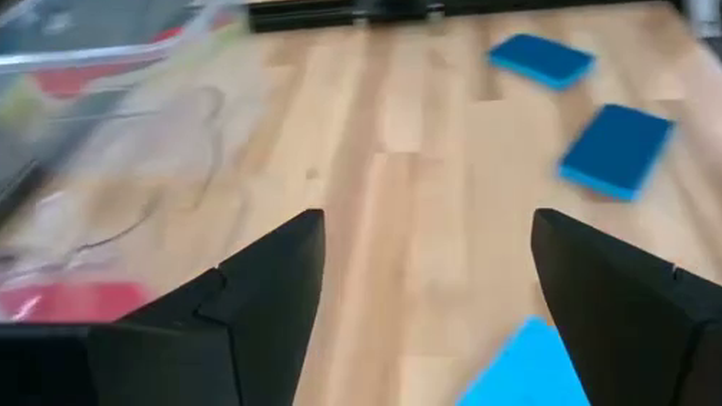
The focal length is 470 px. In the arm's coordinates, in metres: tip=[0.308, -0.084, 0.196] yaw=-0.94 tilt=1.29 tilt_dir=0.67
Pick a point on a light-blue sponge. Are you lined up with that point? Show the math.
Light-blue sponge: pixel (537, 363)
Where the gripper would land if lowered straight down: below the picture
Offset right in the picture ≈ 0.048 m
Offset up in the picture ≈ 0.064 m
Picture right, in the arm's axes = (cos(yaw), sin(yaw)) = (cos(-0.94), sin(-0.94)) = (0.590, -0.808)
Picture up, in the arm's axes = (-sin(yaw), cos(yaw)) = (0.808, 0.590)
Move = offset right × picture right + offset up × picture up = 0.048 × (0.590, -0.808) + 0.064 × (0.808, 0.590) = (0.080, -0.001) m
New position = tip + move = (0.308, -0.084) + (0.080, -0.001) = (0.388, -0.085) m
Distance to move = √(0.080² + (-0.001)²) = 0.080 m
Lined up (within 0.02 m)? 0.080 ≥ 0.02, so no
